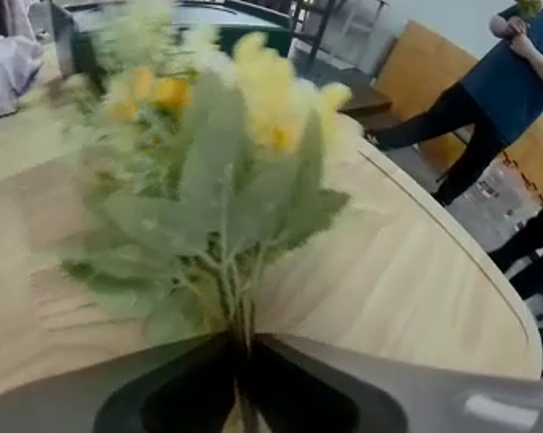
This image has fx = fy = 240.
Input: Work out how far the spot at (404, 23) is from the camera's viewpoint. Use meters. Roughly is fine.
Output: Depth: 1.88 meters.
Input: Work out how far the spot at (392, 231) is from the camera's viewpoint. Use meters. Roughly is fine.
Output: Depth: 0.22 meters.
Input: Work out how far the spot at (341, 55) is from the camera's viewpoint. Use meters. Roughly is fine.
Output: Depth: 2.34 meters.
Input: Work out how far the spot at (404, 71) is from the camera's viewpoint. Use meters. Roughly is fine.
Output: Depth: 2.02 meters.
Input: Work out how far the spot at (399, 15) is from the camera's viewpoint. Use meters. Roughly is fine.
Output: Depth: 1.87 meters.
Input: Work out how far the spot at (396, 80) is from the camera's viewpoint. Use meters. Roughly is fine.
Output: Depth: 2.11 meters.
